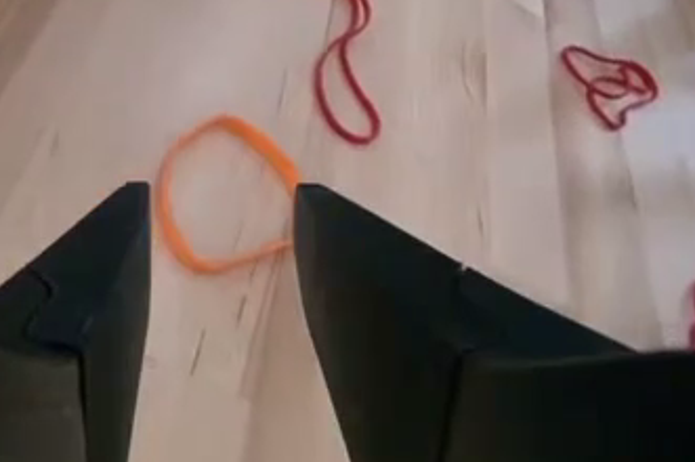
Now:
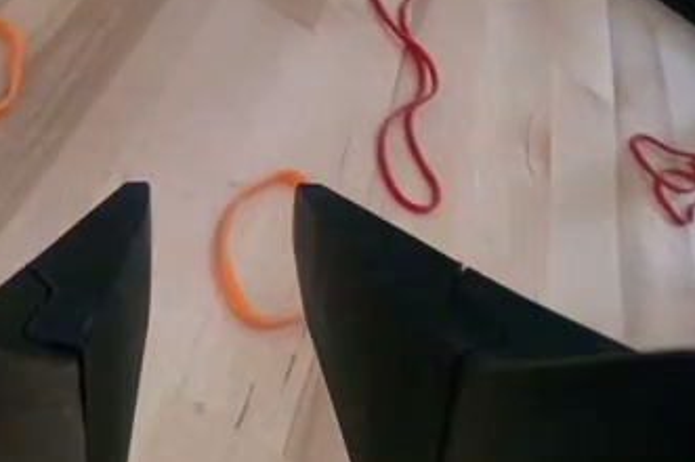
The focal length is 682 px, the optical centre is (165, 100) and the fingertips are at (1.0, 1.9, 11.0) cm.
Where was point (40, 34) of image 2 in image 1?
out of view
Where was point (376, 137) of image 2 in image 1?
[313, 73]
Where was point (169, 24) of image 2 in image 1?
out of view
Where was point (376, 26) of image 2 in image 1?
out of view
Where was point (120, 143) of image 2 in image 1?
[49, 106]
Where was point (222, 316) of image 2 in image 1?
[167, 265]
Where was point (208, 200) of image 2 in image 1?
[146, 152]
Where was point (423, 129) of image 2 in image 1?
[358, 60]
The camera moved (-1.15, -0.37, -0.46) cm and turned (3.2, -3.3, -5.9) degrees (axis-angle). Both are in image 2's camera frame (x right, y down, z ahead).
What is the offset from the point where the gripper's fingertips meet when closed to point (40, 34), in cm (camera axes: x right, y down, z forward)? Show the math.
Match in image 1: out of view, so can't triangulate
Depth by eye ≈ 25.2 cm
Right of the camera = (x - centre x) × depth / focal length = (40 - 165) × 25.2 / 682 = -4.6 cm
Down from the camera = (y - centre y) × depth / focal length = (34 - 100) × 25.2 / 682 = -2.4 cm
From the fingertips = (right, down, depth) - fingertips = (-4.6, -2.4, 25.2) - (1.0, 1.9, 11.0) = (-5.6, -4.3, 14.2) cm
Would closing now pinch that exact spot? no
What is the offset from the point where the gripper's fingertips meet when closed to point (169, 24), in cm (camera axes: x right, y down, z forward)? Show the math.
Match in image 1: out of view, so can't triangulate
Depth by eye ≈ 28.3 cm
Right of the camera = (x - centre x) × depth / focal length = (169 - 165) × 28.3 / 682 = 0.2 cm
Down from the camera = (y - centre y) × depth / focal length = (24 - 100) × 28.3 / 682 = -3.2 cm
From the fingertips = (right, down, depth) - fingertips = (0.2, -3.2, 28.3) - (1.0, 1.9, 11.0) = (-0.8, -5.1, 17.3) cm
Would closing now pinch that exact spot? no
